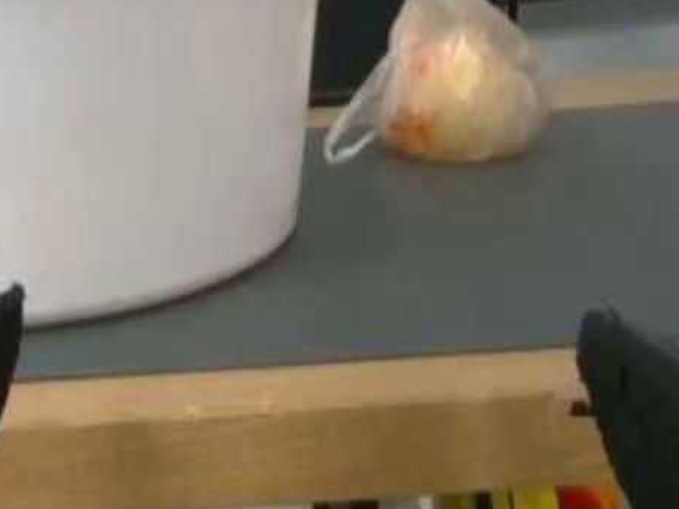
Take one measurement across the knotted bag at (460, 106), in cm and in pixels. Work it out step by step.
True span: about 9.3 cm
Edges: (379, 61), (528, 145)
Span in pixels = sqrt((528 - 379)^2 + (145 - 61)^2) = 171 px
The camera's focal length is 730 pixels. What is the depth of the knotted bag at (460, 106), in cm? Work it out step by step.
Distance from the camera = focal length * true span / span in pixels = 730 * 9.3 / 171 = 39.7 cm
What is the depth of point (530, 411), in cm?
18.5
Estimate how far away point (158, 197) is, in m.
0.226
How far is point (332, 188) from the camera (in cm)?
37.5
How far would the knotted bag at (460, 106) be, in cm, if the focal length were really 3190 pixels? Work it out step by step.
Distance from the camera = focal length * true span / span in pixels = 3190 * 9.3 / 171 = 173.5 cm
